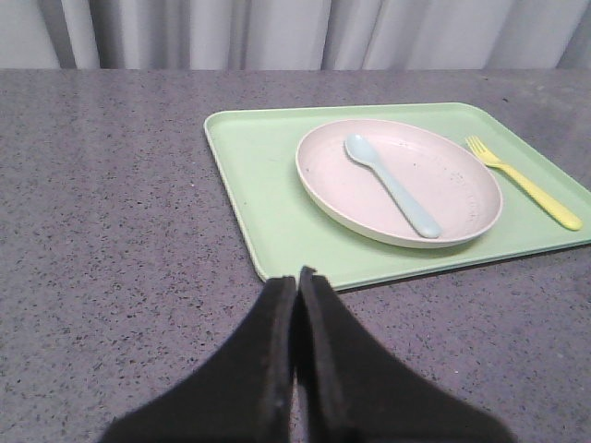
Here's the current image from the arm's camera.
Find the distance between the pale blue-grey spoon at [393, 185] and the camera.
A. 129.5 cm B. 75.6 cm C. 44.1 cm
C. 44.1 cm
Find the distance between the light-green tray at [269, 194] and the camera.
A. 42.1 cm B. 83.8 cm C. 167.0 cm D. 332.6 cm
A. 42.1 cm
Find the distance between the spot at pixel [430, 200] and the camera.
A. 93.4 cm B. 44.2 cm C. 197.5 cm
B. 44.2 cm
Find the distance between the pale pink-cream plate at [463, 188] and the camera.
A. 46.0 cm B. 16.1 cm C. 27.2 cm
A. 46.0 cm
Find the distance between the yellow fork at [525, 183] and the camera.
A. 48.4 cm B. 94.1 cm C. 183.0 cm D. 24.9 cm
A. 48.4 cm
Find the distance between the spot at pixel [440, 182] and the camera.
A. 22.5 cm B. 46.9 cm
B. 46.9 cm
